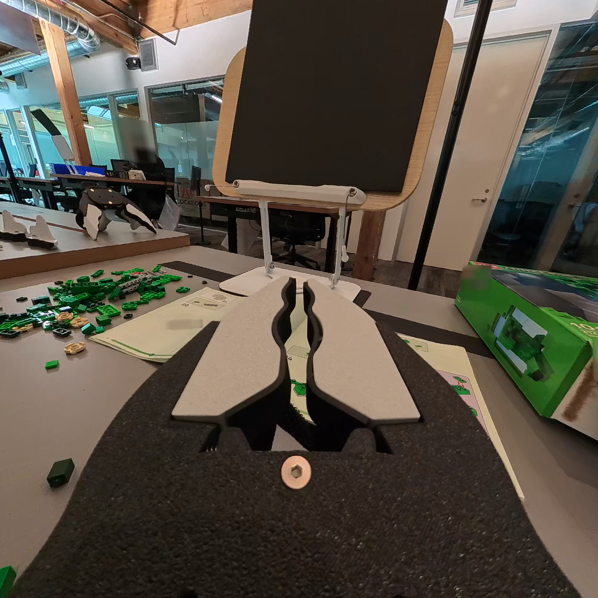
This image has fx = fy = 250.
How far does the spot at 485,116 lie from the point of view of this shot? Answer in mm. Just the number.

2757

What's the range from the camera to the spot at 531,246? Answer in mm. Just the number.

3046

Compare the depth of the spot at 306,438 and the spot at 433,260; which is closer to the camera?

spot at 306,438

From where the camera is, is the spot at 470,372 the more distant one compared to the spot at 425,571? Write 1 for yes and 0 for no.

1

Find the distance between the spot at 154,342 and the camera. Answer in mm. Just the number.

274

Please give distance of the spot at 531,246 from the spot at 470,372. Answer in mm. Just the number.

3911

